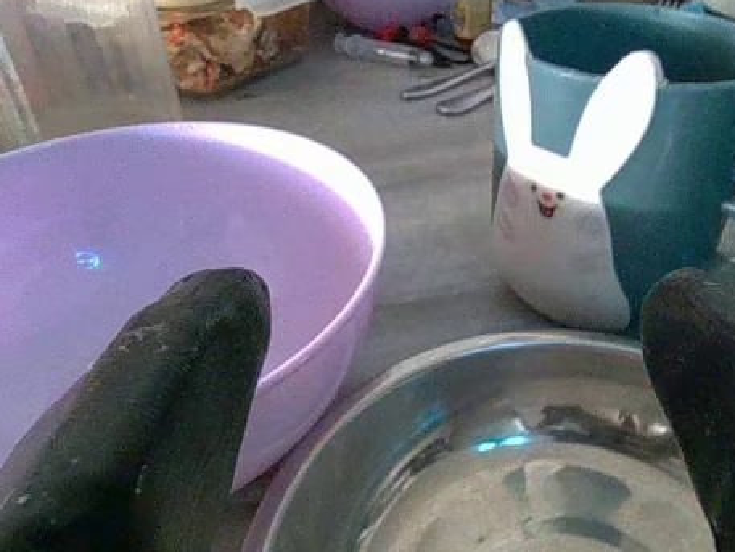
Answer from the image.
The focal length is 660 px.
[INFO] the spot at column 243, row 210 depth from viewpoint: 9 inches
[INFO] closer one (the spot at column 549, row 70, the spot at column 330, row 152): the spot at column 549, row 70
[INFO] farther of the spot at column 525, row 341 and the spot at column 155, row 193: the spot at column 155, row 193
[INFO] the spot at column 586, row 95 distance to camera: 6 inches
